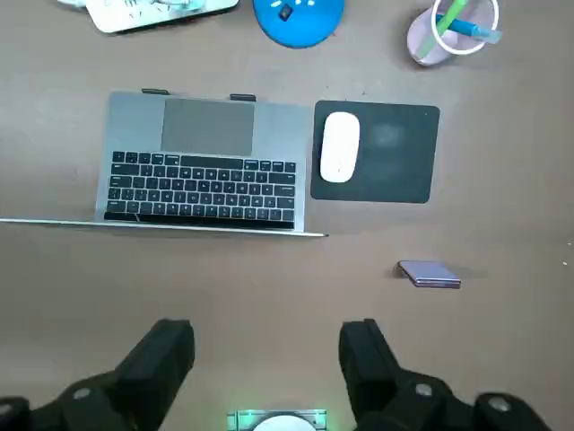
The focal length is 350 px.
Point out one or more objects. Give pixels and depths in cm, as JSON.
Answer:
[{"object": "table", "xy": [223, 286], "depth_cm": 62.5}]

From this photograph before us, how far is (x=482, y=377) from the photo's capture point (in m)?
0.690

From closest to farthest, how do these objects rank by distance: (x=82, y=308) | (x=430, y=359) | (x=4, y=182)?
(x=4, y=182) → (x=82, y=308) → (x=430, y=359)

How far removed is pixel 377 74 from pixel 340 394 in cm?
59.7

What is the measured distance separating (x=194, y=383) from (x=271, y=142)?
48.4cm

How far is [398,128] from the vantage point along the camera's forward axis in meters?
0.574

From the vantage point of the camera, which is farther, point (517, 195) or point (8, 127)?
point (517, 195)

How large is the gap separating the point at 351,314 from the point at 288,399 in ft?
0.710

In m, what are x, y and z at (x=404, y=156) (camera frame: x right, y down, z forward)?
(0.194, -0.105, 0.584)

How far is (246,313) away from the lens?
638 millimetres

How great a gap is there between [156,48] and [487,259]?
66.9 centimetres

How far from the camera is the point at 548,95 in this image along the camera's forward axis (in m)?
0.570

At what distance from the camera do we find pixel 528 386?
698 millimetres

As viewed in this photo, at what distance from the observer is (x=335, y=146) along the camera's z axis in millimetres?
552

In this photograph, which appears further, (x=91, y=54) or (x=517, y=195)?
(x=517, y=195)

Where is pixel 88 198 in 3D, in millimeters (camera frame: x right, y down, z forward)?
(-339, -34, 579)

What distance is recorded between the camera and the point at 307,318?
2.117 feet

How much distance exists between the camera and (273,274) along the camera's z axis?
2.044 feet
